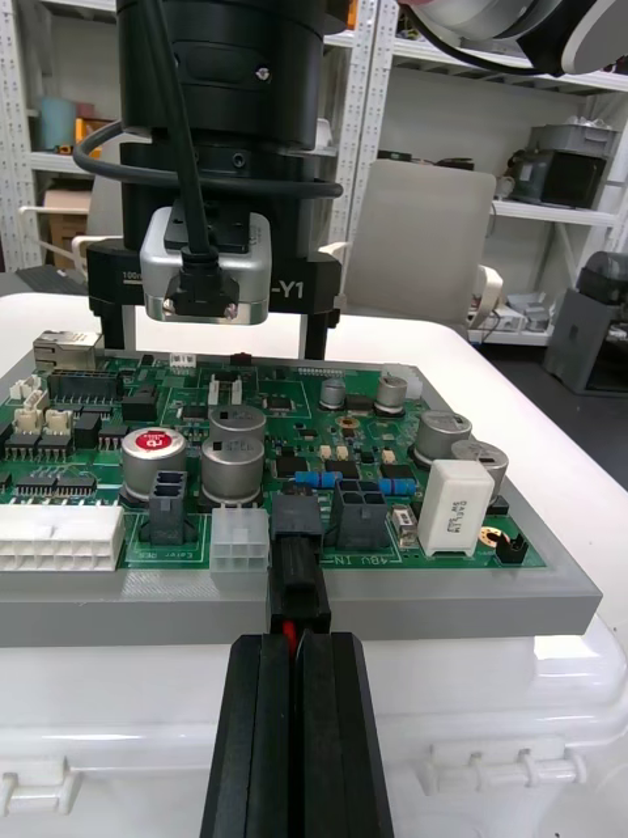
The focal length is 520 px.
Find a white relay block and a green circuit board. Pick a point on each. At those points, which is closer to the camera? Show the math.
White relay block: at (454, 507), depth ≈ 12.8 cm
Green circuit board: at (301, 388), depth ≈ 22.7 cm
Compare the depths: 12.8 < 22.7
Closer: white relay block
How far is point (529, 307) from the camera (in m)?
2.845
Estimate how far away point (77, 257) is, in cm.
150.6
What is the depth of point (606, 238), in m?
2.647
